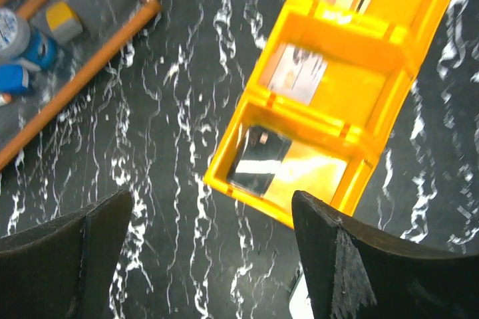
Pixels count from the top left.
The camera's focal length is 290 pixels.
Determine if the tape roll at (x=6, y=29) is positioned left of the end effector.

Yes.

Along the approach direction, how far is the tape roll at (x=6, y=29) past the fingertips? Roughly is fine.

About 33 centimeters, forward only.

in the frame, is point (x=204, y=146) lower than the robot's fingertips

No.

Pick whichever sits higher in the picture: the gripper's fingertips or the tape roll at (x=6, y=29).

In the picture, the tape roll at (x=6, y=29) appears higher than the gripper's fingertips.

